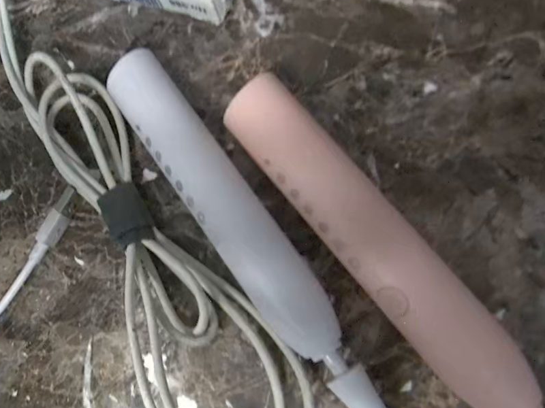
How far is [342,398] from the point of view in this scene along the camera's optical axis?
171 mm

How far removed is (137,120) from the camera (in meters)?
0.19

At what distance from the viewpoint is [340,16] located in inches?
8.19

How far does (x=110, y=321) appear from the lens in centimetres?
19.7

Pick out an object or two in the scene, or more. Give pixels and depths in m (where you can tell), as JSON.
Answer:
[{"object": "grey-white toothbrush", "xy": [229, 218], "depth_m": 0.179}, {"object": "pink toothbrush", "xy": [392, 275], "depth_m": 0.170}, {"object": "glossy brown marble-patterned tabletop", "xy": [539, 85], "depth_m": 0.196}, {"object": "thin white cable", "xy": [54, 230]}, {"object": "bundled beige cable", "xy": [126, 218]}]

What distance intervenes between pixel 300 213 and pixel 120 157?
0.08 meters

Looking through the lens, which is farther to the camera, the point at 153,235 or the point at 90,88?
the point at 90,88

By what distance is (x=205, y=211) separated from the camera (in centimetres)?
18.0

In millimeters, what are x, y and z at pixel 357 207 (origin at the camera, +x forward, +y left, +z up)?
(175, -26, -2)

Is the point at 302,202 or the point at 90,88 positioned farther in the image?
the point at 90,88

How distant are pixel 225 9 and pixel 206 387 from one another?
5.91 inches

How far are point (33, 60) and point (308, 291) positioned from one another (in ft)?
0.51

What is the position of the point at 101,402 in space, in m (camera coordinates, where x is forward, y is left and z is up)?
(0.192, 0.077, -0.086)

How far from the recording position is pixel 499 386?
16.3cm

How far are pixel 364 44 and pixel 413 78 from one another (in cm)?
2.2

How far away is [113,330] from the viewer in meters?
0.20

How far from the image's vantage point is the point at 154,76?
0.19m

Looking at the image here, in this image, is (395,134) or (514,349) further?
(395,134)
